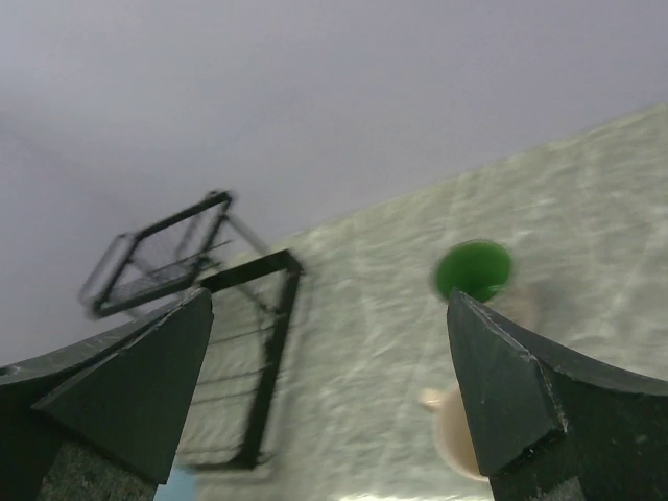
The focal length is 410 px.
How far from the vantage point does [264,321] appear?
829 mm

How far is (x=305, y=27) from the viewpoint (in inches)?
24.93

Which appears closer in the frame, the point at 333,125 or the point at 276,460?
the point at 276,460

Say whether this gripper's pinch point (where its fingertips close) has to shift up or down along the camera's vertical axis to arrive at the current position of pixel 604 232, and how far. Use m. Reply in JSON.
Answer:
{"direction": "up", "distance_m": 0.041}

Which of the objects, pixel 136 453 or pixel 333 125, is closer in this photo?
pixel 136 453

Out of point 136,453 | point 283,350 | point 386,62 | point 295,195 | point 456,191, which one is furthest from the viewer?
point 295,195

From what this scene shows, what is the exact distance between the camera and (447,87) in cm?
67.3

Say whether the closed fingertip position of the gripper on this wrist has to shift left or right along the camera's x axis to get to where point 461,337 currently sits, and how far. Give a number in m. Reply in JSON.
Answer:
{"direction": "right", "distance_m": 0.043}

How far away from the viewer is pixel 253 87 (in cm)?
72.2

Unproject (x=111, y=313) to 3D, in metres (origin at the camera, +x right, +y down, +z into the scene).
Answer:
(-0.392, 0.110, 0.692)

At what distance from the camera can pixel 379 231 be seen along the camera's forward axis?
2.651ft

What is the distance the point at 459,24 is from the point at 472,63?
0.06 metres

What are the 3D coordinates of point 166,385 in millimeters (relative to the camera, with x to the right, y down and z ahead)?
(-48, 38, 112)

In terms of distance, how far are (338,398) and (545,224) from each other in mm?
404

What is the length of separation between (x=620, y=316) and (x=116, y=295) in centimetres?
79.8

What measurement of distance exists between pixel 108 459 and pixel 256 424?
1.897 feet

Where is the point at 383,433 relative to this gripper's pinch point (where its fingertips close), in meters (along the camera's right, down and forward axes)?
(0.061, 0.228, 0.396)

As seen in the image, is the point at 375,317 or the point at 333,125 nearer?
the point at 375,317

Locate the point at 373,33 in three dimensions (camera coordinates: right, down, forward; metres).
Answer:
(0.048, -0.329, 0.626)

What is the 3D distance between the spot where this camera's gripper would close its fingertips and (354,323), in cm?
55.8

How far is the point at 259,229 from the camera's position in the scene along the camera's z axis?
3.319ft

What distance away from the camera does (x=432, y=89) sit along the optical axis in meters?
0.68

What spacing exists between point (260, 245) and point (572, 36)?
76.3 cm

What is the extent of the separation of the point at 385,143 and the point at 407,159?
0.178 feet

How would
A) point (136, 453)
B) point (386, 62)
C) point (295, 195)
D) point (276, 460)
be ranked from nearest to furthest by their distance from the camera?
1. point (136, 453)
2. point (276, 460)
3. point (386, 62)
4. point (295, 195)

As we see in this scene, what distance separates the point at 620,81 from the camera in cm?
62.8

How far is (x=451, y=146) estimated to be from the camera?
29.87 inches
